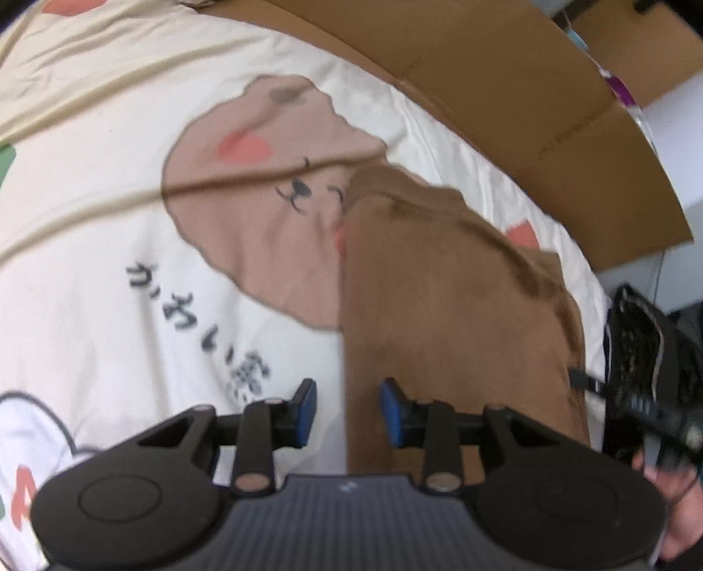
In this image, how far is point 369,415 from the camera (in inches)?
6.97

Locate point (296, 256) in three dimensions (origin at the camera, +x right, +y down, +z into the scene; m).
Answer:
(-0.034, -0.034, 0.202)

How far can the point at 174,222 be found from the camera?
0.558 ft

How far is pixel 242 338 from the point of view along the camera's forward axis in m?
0.17

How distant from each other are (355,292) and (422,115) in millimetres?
265

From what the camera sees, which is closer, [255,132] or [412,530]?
[412,530]

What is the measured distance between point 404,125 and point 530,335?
24.1 centimetres

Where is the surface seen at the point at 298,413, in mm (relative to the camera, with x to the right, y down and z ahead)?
(-17, 34, 102)

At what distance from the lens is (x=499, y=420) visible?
8.4 cm

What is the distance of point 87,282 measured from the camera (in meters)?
0.14

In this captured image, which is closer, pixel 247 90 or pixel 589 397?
pixel 247 90

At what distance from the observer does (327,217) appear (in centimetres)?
22.0

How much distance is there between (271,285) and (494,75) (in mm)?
386

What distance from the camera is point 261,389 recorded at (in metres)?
0.17

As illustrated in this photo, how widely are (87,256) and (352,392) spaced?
6.94 inches

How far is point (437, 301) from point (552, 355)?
0.14 metres

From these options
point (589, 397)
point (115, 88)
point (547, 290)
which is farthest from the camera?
point (589, 397)

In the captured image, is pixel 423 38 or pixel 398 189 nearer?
pixel 398 189

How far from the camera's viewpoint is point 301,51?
0.26m

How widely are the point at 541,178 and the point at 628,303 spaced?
0.23 metres

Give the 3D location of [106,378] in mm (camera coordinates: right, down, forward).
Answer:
(-128, 36, 131)

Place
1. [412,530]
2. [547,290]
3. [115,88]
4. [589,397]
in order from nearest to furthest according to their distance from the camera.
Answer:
[412,530]
[115,88]
[547,290]
[589,397]

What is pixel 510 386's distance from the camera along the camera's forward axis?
0.731 feet
